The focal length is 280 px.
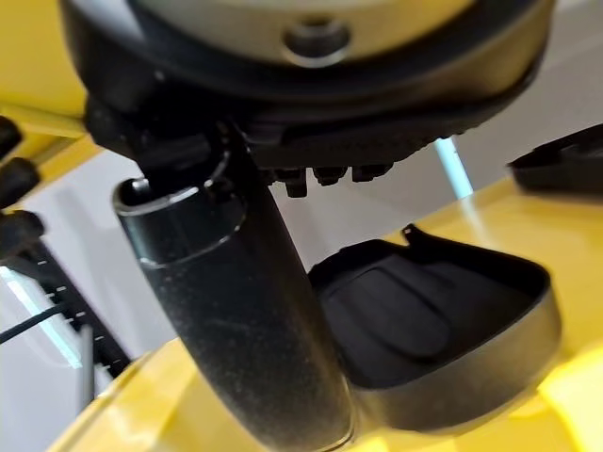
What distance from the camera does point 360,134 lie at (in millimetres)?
62

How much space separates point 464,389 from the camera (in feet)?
0.44

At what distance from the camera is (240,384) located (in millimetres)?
64

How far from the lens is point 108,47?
0.147ft

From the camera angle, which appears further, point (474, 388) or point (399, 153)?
point (474, 388)

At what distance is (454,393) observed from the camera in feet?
0.44

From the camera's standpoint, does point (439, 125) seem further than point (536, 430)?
No

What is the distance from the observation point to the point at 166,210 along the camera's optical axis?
0.168 feet

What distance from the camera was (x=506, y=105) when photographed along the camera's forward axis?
0.06 m

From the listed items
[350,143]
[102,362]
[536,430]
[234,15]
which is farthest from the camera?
[102,362]

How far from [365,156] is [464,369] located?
0.12m

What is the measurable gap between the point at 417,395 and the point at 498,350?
4.3 cm

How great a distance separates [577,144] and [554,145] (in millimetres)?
24

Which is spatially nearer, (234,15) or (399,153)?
(234,15)

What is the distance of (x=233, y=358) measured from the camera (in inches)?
2.42

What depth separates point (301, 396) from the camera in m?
0.07

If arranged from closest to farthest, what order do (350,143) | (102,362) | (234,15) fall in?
1. (234,15)
2. (350,143)
3. (102,362)

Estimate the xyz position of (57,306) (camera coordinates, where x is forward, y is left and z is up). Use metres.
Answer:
(0.532, 0.453, -0.133)

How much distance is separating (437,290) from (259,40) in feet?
0.80

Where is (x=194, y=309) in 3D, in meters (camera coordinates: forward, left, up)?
(0.057, 0.021, -0.015)

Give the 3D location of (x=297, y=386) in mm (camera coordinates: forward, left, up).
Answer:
(66, 1, -35)

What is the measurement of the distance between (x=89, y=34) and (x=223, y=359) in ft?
0.21

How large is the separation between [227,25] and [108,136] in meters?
0.03
